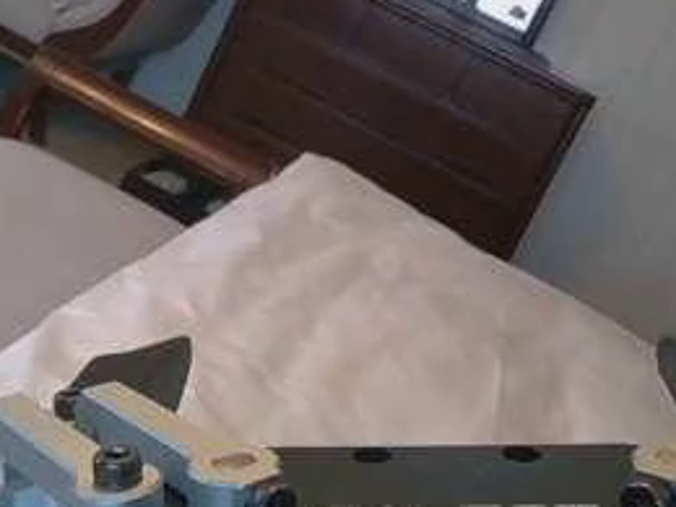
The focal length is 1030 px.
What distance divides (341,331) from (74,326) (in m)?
0.31

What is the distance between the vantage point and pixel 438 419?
105.2cm

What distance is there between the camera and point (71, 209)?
159.5 centimetres

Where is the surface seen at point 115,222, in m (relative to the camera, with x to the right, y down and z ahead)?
(-0.346, -0.052, 1.622)

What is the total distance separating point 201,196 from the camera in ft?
10.21

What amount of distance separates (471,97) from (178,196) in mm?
952

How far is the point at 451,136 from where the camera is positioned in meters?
3.21

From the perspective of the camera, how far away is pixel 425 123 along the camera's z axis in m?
3.21

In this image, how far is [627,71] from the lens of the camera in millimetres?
3512

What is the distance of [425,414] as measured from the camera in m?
1.05

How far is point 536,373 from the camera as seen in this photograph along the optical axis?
1316mm

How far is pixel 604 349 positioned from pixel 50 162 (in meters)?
0.94

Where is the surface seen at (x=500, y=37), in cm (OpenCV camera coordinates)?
(56.4, -74.8, 348.3)

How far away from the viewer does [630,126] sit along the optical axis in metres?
3.56

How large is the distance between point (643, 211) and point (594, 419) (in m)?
2.50

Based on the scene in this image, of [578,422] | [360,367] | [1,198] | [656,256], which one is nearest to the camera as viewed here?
[360,367]

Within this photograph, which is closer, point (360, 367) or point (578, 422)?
point (360, 367)

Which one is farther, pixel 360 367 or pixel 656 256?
pixel 656 256

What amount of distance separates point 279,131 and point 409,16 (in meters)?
0.55

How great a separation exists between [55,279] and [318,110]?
197.2cm

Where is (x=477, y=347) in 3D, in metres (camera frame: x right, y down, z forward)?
(0.172, 0.112, 1.281)

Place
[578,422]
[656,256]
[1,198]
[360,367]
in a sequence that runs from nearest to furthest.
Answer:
1. [360,367]
2. [578,422]
3. [1,198]
4. [656,256]
